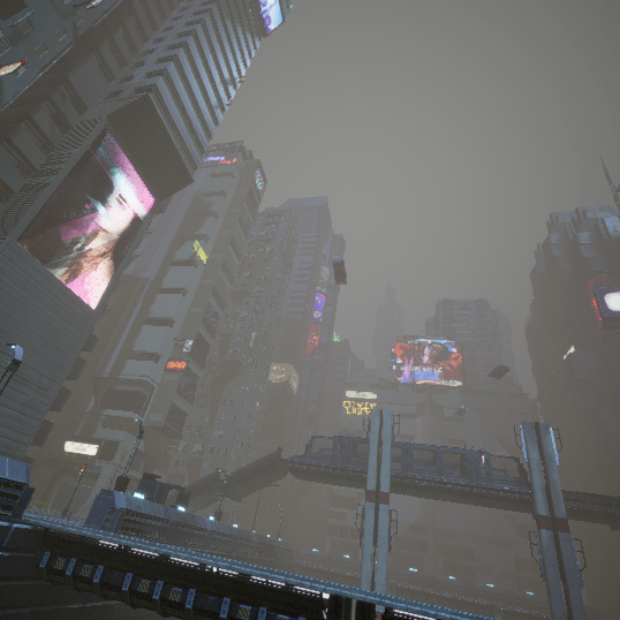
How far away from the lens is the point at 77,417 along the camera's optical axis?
5103 cm

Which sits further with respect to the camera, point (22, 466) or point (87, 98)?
point (87, 98)

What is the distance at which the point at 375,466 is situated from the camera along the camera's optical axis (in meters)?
35.6

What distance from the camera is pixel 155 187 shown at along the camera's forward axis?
38325 mm

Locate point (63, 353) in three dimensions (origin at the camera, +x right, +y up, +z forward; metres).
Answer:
(-19.39, -3.45, 27.81)

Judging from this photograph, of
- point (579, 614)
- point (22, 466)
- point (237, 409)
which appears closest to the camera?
point (22, 466)

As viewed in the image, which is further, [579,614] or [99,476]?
[99,476]

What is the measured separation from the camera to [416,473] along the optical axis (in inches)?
1407

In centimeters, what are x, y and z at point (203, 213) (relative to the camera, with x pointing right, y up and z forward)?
(-2045, 1802, 6966)

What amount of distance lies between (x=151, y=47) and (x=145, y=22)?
392cm

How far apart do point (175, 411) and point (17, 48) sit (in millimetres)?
42240

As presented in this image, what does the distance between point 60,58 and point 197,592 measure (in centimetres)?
3874

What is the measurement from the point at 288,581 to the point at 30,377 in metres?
23.9

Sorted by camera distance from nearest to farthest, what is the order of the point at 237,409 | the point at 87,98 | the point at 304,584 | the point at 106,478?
the point at 304,584 < the point at 87,98 < the point at 106,478 < the point at 237,409

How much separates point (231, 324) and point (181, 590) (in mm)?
63795

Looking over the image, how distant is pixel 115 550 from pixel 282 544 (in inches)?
1643

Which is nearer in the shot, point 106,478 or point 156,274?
point 106,478

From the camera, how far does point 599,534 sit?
7171 cm

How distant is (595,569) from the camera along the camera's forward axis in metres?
79.2

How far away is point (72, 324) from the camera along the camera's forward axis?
28.6 metres

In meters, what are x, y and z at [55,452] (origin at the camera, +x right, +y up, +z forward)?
(-33.22, -18.62, 45.54)

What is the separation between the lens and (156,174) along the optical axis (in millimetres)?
37642

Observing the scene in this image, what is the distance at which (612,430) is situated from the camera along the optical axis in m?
71.8
